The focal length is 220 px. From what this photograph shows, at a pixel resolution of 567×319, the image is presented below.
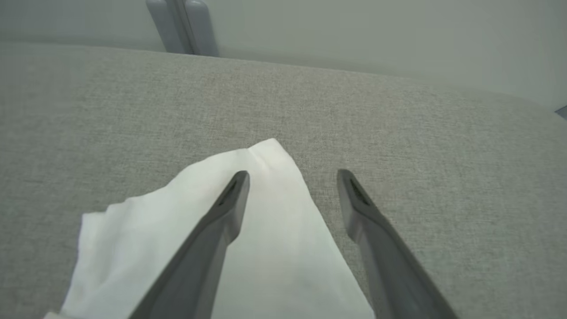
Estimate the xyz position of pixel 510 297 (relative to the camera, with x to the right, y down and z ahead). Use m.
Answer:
(0.157, 0.095, 0.141)

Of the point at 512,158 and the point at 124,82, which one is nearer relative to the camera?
the point at 124,82

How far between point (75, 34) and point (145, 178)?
52.4 cm

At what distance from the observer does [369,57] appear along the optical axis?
1.375ft

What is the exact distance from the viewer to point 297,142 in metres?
0.162

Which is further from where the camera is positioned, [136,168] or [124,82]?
[124,82]

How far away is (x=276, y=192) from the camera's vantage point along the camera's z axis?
13.9cm

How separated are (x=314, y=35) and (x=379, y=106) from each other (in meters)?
0.263

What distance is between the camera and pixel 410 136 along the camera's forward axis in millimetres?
183

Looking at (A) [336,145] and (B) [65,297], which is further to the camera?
(A) [336,145]

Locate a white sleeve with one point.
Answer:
(266, 248)

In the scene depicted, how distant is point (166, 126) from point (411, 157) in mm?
185

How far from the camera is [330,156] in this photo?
6.34 inches

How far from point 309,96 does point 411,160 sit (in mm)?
97

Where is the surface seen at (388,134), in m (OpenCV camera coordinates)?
(0.088, -0.021, 0.181)

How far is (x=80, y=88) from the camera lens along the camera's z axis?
0.157 meters

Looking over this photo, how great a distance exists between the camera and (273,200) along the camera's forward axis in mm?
137

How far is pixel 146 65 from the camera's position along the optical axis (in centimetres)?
17.8
